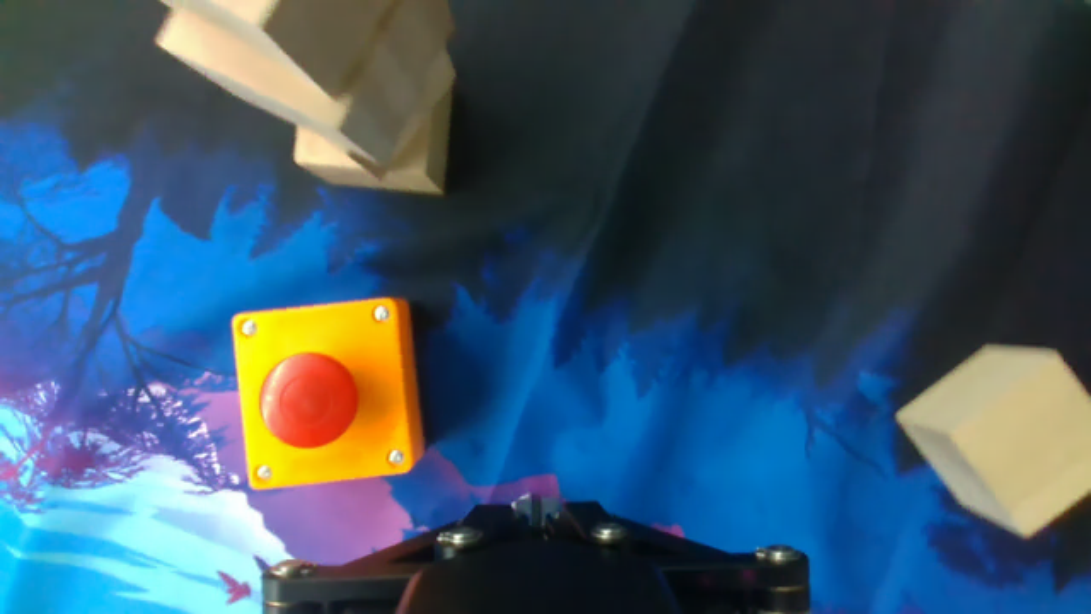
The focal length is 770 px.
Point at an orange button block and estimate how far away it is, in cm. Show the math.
Pixel: (324, 355)
Edge pixels: (319, 306), (338, 479)
Span in pixels = √((338 - 319)² + (479 - 306)²) = 174 px
Actual span ≈ 7.7 cm
Distance from the camera = focal length · actual span / span in pixels = 770 · 7.7 / 174 = 34.1 cm
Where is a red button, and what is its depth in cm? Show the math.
Pixel: (309, 391)
Edge pixels: (261, 400), (357, 400)
Span in pixels = 357 - 261 = 96 px
Actual span ≈ 3.8 cm
Distance from the camera = focal length · actual span / span in pixels = 770 · 3.8 / 96 = 30.5 cm
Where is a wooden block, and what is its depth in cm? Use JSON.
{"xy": [418, 169], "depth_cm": 34.6}
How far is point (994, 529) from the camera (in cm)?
40.1
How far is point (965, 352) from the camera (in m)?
0.401
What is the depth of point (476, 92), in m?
0.405
